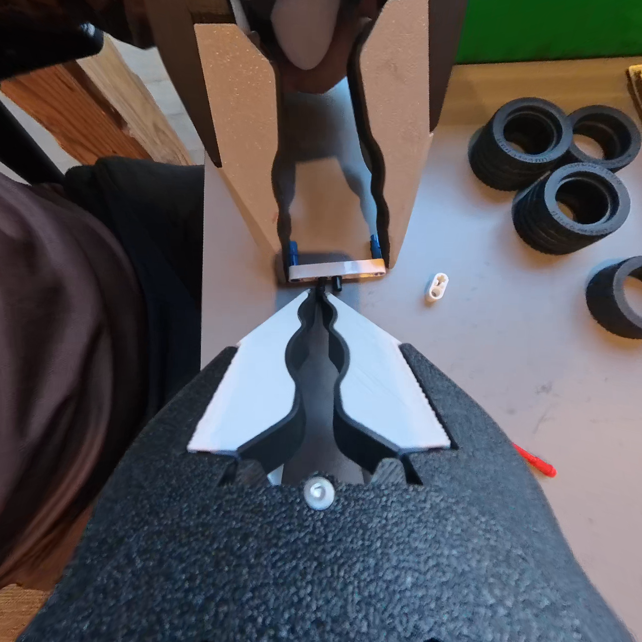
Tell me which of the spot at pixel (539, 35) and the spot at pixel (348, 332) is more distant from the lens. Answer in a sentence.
The spot at pixel (539, 35) is further away.
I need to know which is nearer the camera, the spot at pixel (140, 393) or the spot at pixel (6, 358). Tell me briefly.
The spot at pixel (6, 358).
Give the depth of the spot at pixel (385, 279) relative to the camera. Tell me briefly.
6.2in from the camera.
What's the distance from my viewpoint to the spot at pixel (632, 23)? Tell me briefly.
About 6.2in from the camera.
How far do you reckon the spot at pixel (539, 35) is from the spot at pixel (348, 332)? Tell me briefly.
Straight line: 8.8in.
